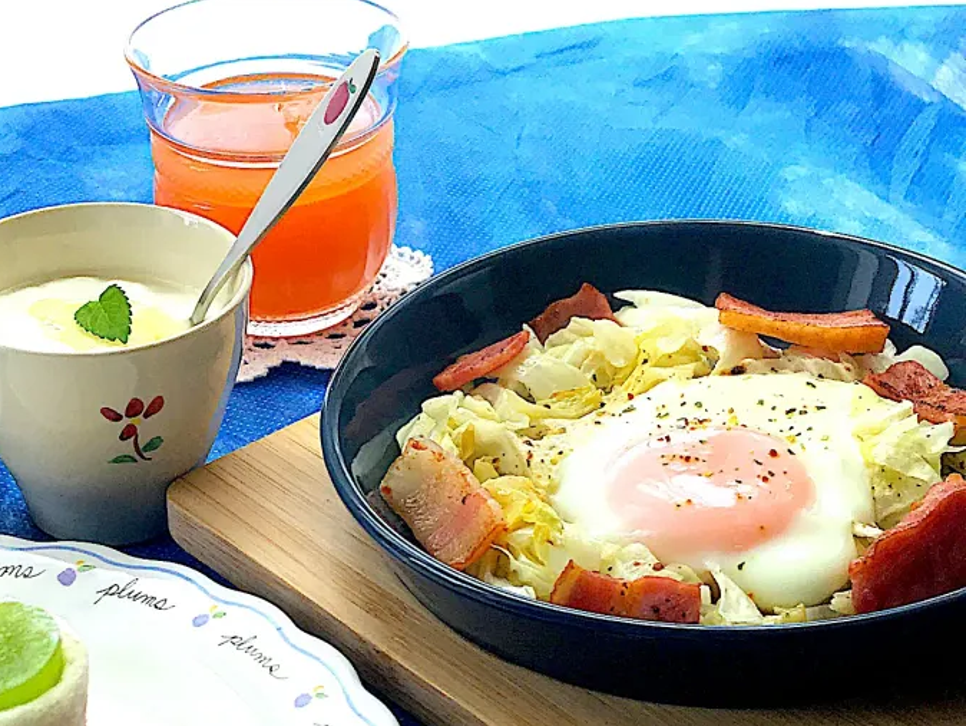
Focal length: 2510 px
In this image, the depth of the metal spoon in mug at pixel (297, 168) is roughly 628 millimetres.
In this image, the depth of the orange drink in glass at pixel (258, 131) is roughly 683 millimetres.
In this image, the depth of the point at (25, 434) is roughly 617 millimetres.
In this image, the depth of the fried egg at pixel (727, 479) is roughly 591 millimetres.
